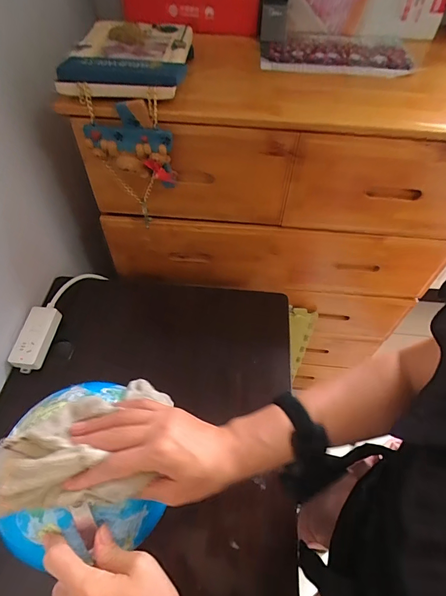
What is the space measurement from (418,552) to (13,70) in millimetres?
843

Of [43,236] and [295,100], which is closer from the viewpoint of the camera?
[295,100]

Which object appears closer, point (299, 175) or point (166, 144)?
point (166, 144)

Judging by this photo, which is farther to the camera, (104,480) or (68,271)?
(68,271)

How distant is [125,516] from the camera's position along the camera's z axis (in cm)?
34.4

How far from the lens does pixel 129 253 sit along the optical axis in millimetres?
808

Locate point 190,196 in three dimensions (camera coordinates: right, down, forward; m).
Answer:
(-0.063, -0.197, 0.679)

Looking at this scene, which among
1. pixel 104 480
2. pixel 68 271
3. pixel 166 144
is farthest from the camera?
pixel 68 271

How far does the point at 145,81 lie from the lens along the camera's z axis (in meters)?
0.527

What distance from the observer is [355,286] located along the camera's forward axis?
0.863m

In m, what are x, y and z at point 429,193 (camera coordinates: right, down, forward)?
(0.379, -0.191, 0.642)

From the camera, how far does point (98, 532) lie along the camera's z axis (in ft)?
1.036

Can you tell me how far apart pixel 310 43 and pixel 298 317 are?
61.8cm

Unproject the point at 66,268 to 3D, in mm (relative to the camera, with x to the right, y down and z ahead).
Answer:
(-362, -68, 812)

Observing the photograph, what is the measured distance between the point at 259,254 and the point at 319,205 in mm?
174

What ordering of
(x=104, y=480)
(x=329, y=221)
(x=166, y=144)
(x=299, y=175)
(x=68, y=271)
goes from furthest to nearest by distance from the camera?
(x=68, y=271)
(x=329, y=221)
(x=299, y=175)
(x=166, y=144)
(x=104, y=480)

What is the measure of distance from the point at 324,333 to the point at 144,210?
2.117 feet

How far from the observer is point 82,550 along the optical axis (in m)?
0.317

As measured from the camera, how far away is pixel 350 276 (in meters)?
0.832

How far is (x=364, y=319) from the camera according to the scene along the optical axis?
97.2 cm

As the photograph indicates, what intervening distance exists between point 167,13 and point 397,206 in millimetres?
631

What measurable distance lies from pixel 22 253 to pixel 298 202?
58.7 centimetres

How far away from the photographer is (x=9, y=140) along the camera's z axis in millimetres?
683
